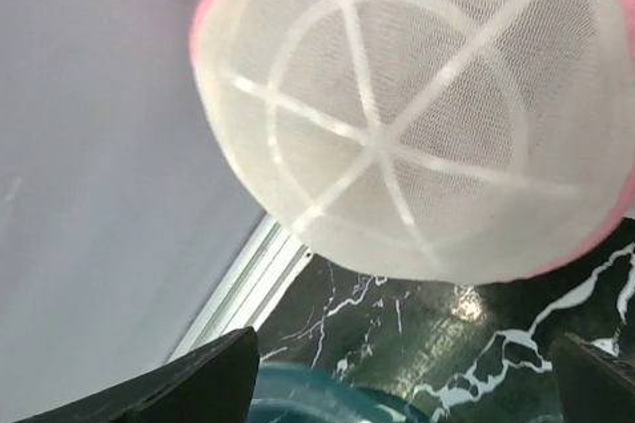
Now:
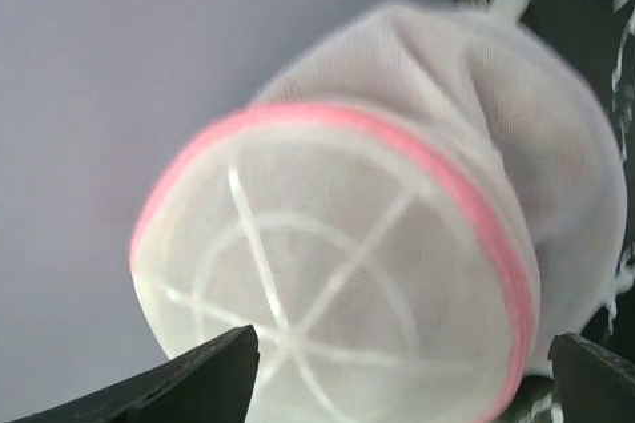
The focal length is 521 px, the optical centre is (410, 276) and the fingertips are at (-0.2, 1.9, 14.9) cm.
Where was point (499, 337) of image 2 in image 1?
[619, 156]
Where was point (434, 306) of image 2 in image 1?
[553, 112]
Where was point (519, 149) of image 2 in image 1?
out of view
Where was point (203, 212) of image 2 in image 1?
out of view
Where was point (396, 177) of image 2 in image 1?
out of view
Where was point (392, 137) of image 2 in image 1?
out of view
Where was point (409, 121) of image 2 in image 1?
out of view
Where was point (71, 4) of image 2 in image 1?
out of view
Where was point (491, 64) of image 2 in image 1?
out of view
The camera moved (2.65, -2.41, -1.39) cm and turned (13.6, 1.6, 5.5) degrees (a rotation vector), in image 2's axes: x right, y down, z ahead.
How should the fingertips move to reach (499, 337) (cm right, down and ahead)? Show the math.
In image 1: (619, 156)
Lens distortion: small
With the camera's turn undone = (619, 156) rotated by (-13.6, -1.6, -5.5) degrees = (590, 264)
Disparity in x = 590 - 499 = 91 px
Pixels from centre = 590 - 410 = 180 px
Depth = (focal length * move right - pixels from centre * move ahead) / disparity = (521 * 2.65 - 180 * (-1.39)) / 91 = (1380.65 - (-250.2)) / 91 = 1630.85 / 91 = 17.9 cm
Right of the camera = (x - centre x) * depth / focal length = (499 - 410) * 17.9 / 521 = 3.1 cm
Down from the camera = (y - centre y) * depth / focal length = (337 - 276) * 17.9 / 521 = 2.1 cm
Offset = (right, down, depth) - fingertips = (3.1, 2.1, 17.9) - (-0.2, 1.9, 14.9) = (3.3, 0.2, 3.0) cm
Between the fingers? no
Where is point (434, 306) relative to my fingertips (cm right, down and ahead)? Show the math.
In image 1: (553, 112)
Lens distortion: small
With the camera's turn undone = (553, 112) rotated by (-13.6, -1.6, -5.5) degrees = (521, 230)
Disparity in x = 521 - 434 = 87 px
Pixels from centre = 521 - 410 = 111 px
Depth = (focal length * move right - pixels from centre * move ahead) / disparity = (521 * 2.65 - 111 * (-1.39)) / 87 = (1380.65 - (-154.29)) / 87 = 1534.94 / 87 = 17.6 cm
Right of the camera = (x - centre x) * depth / focal length = (434 - 410) * 17.6 / 521 = 0.8 cm
Down from the camera = (y - centre y) * depth / focal length = (306 - 276) * 17.6 / 521 = 1.0 cm
Offset = (right, down, depth) - fingertips = (0.8, 1.0, 17.6) - (-0.2, 1.9, 14.9) = (1.0, -0.9, 2.7) cm
Between the fingers? no
